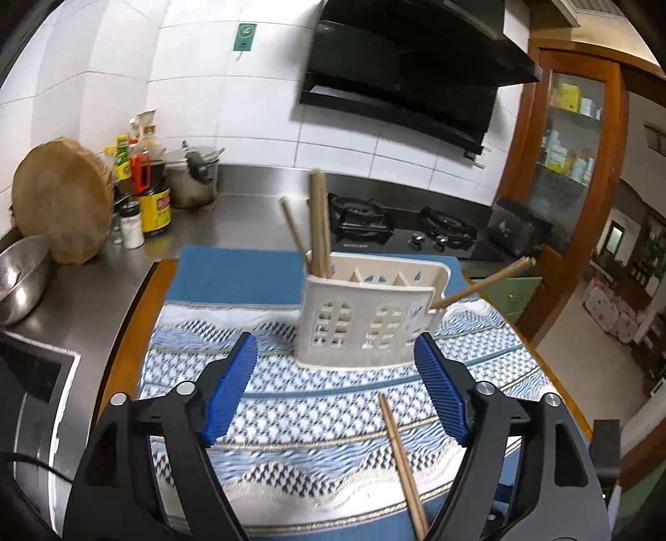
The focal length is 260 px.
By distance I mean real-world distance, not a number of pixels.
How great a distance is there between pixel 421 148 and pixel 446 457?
1.165 meters

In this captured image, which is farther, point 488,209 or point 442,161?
point 488,209

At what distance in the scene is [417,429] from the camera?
267mm

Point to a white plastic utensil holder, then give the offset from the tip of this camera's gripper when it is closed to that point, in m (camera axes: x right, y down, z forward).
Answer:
(371, 316), offset (0.040, 0.019, 0.154)

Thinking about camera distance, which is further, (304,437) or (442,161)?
(442,161)

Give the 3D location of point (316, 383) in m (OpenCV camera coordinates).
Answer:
(-0.024, 0.147, 0.305)

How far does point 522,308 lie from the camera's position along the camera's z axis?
1067 millimetres

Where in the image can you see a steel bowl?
(21, 275)

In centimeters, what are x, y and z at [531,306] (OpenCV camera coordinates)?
(103.6, 19.8, 106.2)

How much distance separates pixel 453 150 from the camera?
3.551ft

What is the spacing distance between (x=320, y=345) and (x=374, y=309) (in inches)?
3.28

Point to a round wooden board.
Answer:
(63,208)

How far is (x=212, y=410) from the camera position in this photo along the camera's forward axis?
0.214 feet

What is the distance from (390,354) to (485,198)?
1359mm

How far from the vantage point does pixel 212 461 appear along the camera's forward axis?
0.613 feet

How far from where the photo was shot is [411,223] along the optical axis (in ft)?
3.333

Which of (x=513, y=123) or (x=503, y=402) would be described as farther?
(x=513, y=123)

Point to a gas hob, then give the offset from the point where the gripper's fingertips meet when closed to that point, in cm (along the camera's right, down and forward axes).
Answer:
[400,233], offset (22.8, -16.1, 75.7)

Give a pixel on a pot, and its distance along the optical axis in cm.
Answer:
(192,175), 64.1 cm

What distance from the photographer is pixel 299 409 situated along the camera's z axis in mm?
271

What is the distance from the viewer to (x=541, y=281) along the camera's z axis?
3.255 ft

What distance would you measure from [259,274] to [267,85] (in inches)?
29.77
